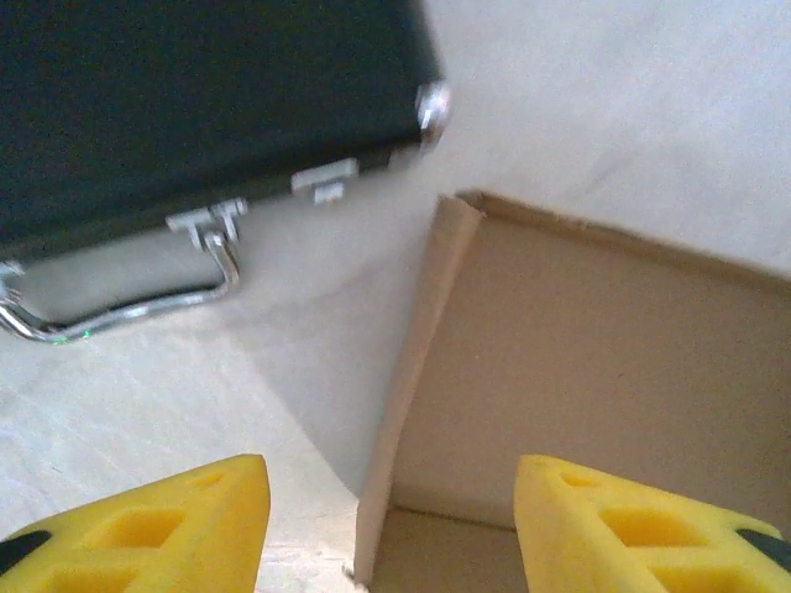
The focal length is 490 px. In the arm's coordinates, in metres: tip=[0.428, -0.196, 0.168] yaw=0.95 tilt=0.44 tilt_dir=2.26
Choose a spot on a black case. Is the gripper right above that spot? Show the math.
Black case: at (143, 108)
Going straight down, the gripper lands at: (354, 361)
Gap right in the image ≈ -0.073 m
Gap up in the image ≈ 0.098 m
Image right, in the arm's axes = (cos(yaw), sin(yaw)) = (cos(0.95), sin(0.95)) = (0.582, 0.813)
Image up, in the arm's axes = (-sin(yaw), cos(yaw)) = (-0.813, 0.582)
Move = gap right × image right + gap up × image up = -0.073 × (0.582, 0.813) + 0.098 × (-0.813, 0.582) = (-0.122, -0.002) m
New position = tip + move = (0.428, -0.196) + (-0.122, -0.002) = (0.306, -0.198) m
Distance to move = √((-0.122)² + (-0.002)²) = 0.122 m
Lined up (within 0.02 m)? 0.122 ≥ 0.02, so no
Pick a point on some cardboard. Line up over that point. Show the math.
Cardboard: at (613, 351)
Going straight down, the gripper lands at: (354, 361)
Gap right in the image ≈ 0.134 m
Gap up in the image ≈ 0.001 m
Image right, in the arm's axes = (cos(yaw), sin(yaw)) = (cos(0.95), sin(0.95)) = (0.582, 0.813)
Image up, in the arm's axes = (-sin(yaw), cos(yaw)) = (-0.813, 0.582)
Move = gap right × image right + gap up × image up = 0.134 × (0.582, 0.813) + 0.001 × (-0.813, 0.582) = (0.077, 0.110) m
New position = tip + move = (0.428, -0.196) + (0.077, 0.110) = (0.505, -0.086) m
Distance to move = √(0.077² + 0.110²) = 0.134 m
Lined up before moving (within 0.02 m)? 0.134 ≥ 0.02, so no
